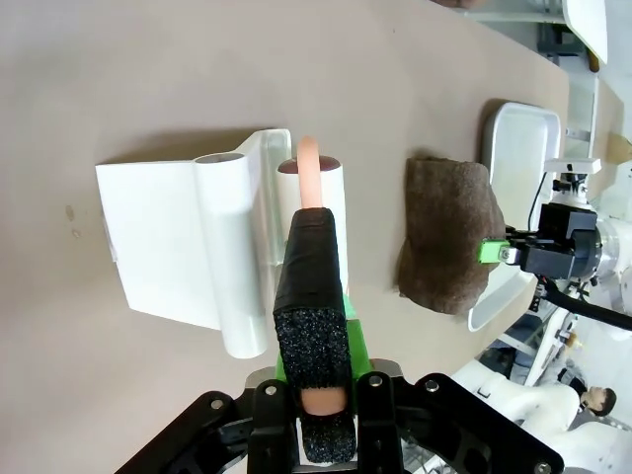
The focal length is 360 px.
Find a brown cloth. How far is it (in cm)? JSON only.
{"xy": [452, 211], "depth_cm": 34.0}
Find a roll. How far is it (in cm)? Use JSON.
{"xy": [222, 175], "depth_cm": 14.9}
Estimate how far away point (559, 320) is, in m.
1.97
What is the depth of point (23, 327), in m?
0.18
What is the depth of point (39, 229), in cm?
17.4
